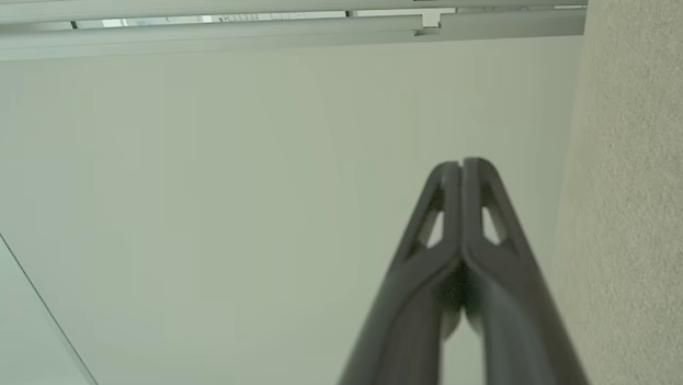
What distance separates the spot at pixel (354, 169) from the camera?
87.1 centimetres.

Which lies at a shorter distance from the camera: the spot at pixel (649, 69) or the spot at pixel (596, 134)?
The spot at pixel (649, 69).

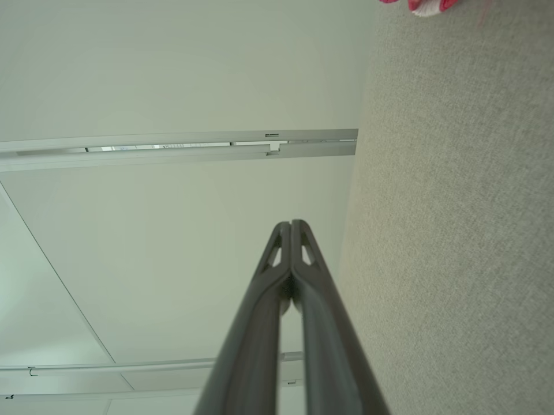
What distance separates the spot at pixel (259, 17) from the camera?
59.4 centimetres.

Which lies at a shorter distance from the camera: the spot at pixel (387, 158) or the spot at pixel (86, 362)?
The spot at pixel (387, 158).

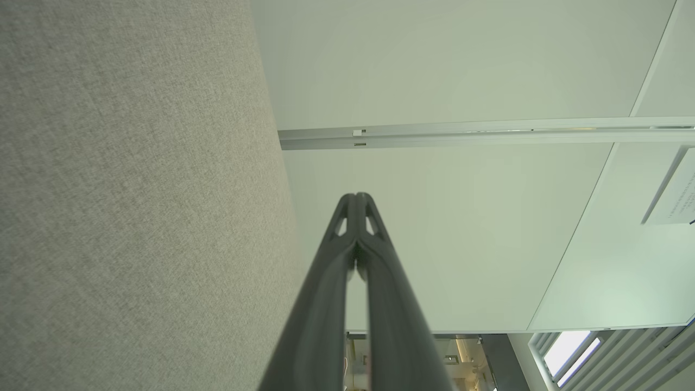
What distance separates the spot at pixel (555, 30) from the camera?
58.6 centimetres.

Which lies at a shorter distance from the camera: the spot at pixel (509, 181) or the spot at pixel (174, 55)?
The spot at pixel (174, 55).

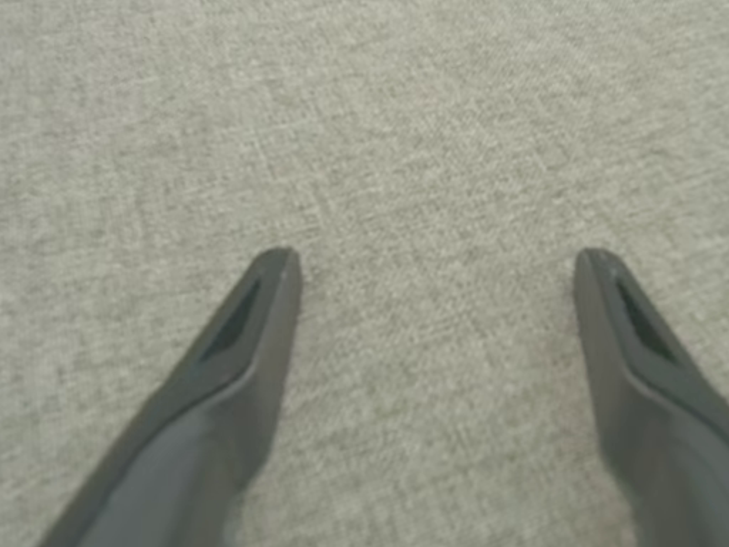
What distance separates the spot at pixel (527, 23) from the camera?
14.0 centimetres.

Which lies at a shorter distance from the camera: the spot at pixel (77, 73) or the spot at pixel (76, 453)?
The spot at pixel (76, 453).

